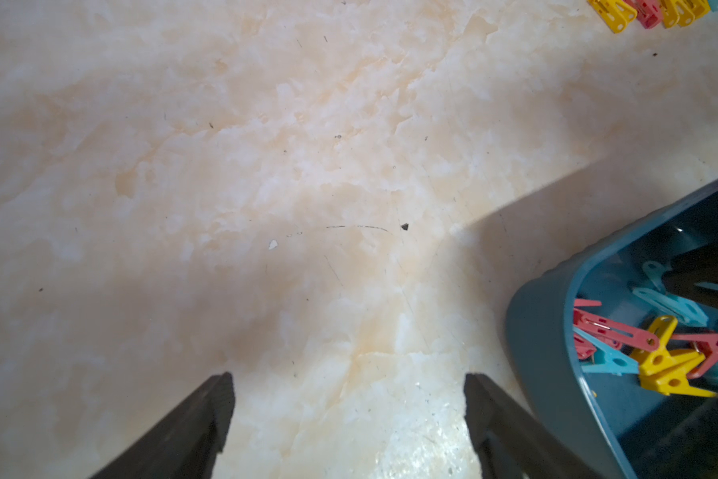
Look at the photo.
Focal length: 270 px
distance gripper fingertips→the box at (x=540, y=332)? (in m)
~0.133 metres.
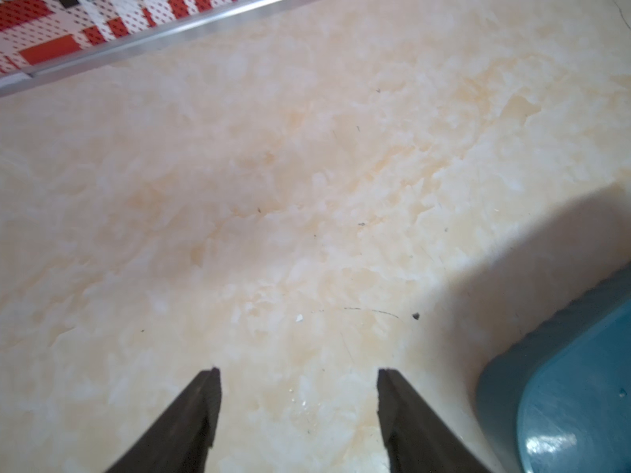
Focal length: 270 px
distance gripper fingertips→the box at (x=589, y=388)? (in m)
~0.272 metres.
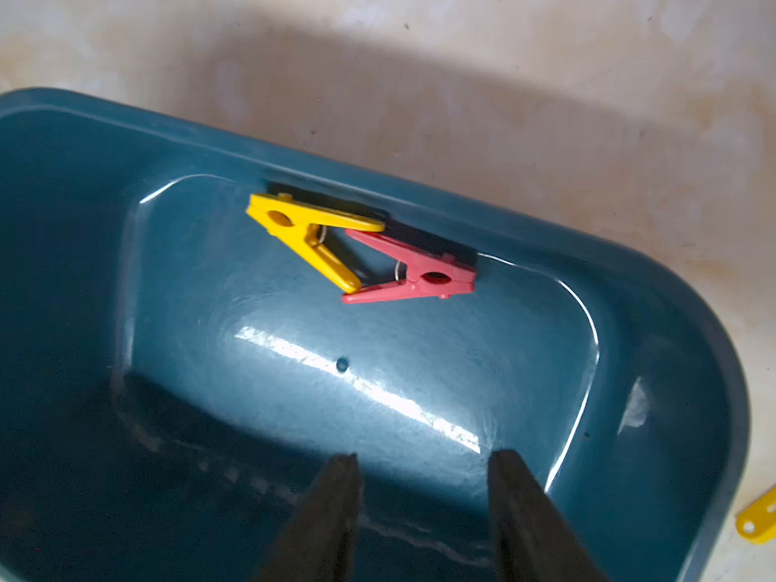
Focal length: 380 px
distance gripper fingertips→the storage box at (x=48, y=109)? (in m)
~0.140 metres.
